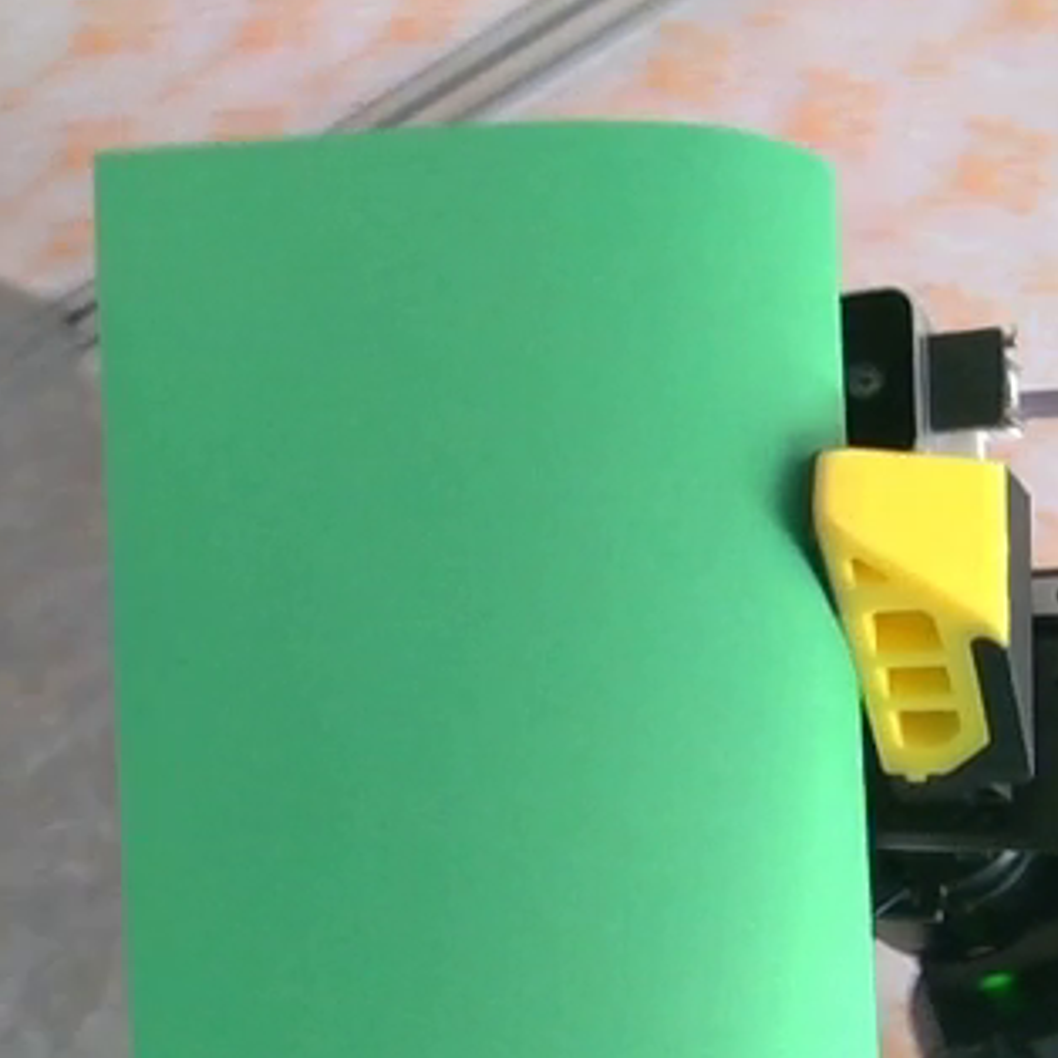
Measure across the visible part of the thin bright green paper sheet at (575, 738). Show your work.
Physical size ≈ 12.3 cm
Edges: (120, 761), (857, 725)
Size in the image = √((857 - 120)² + (761 - 725)²) = 738 px
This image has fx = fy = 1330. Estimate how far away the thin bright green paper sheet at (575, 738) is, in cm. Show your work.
Distance = focal length · physical size / size in the image = 1330 · 12.3 / 738 = 22.2 cm
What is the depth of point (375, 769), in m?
0.20
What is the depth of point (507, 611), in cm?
20.7
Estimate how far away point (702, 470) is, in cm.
21.2
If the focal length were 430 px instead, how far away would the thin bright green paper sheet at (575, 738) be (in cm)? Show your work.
Distance = focal length · physical size / size in the image = 430 · 12.3 / 738 = 7.2 cm
